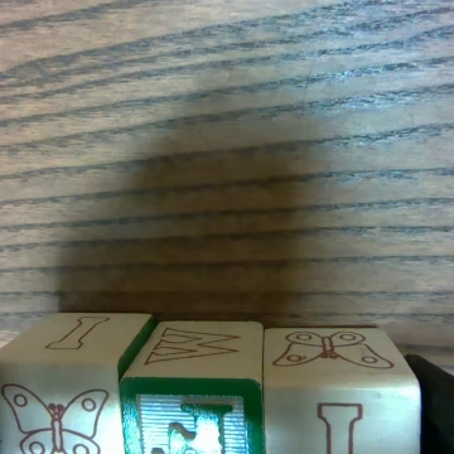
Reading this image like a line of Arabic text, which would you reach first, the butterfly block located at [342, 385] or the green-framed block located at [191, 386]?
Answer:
the butterfly block
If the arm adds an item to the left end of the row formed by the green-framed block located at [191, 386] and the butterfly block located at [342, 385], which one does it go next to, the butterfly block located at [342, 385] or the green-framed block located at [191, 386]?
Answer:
the green-framed block
